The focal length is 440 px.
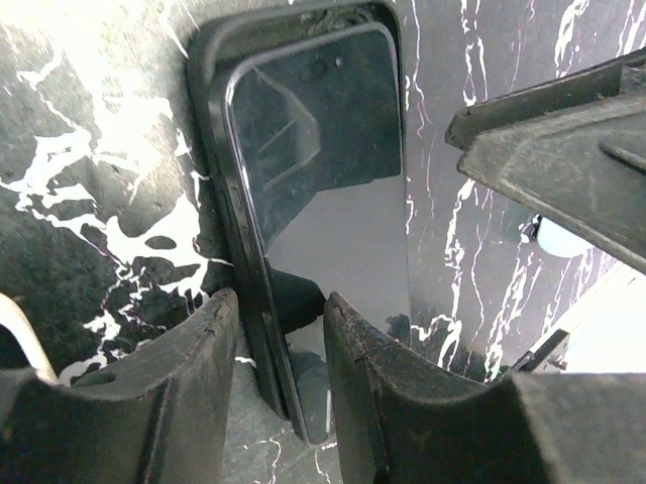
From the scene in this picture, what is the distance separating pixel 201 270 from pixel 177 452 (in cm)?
7.4

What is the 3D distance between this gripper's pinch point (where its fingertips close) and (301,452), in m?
0.104

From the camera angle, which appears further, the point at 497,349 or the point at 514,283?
the point at 497,349

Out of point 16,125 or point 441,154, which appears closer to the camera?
point 16,125

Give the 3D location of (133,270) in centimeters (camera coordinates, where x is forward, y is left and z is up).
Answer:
(12.1, 5.4, -0.8)

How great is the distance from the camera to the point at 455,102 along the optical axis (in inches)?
7.98

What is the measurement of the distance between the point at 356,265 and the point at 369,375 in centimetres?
8.6

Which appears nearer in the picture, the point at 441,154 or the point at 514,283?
the point at 441,154

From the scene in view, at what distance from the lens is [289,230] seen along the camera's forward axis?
13.3cm

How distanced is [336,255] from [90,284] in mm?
79

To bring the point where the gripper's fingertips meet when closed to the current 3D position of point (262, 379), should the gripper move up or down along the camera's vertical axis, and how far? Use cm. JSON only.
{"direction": "down", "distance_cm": 3.4}

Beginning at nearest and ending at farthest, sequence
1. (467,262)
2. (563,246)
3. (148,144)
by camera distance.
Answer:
(148,144) < (467,262) < (563,246)

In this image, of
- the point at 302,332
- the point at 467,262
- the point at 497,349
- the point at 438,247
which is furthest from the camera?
the point at 497,349

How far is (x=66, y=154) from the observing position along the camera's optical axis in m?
0.099

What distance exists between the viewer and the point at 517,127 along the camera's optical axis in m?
0.126

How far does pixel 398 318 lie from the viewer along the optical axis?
20.0 centimetres

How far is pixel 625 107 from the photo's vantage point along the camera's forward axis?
118 millimetres

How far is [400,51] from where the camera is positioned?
0.146 m

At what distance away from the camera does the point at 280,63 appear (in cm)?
11.4

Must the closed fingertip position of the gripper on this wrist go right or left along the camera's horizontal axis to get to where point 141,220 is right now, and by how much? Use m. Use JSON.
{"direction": "left", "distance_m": 0.035}

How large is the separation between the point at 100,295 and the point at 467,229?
19.6 centimetres

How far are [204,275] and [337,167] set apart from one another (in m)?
0.055

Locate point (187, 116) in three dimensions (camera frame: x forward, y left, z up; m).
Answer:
(0.117, 0.037, 0.035)

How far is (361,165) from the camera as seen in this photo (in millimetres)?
148

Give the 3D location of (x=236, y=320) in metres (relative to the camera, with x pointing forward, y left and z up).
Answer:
(0.143, 0.029, -0.026)

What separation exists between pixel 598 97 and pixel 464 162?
0.191 ft

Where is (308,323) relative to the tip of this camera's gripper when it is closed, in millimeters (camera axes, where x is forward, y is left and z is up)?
(5, -10, -9)
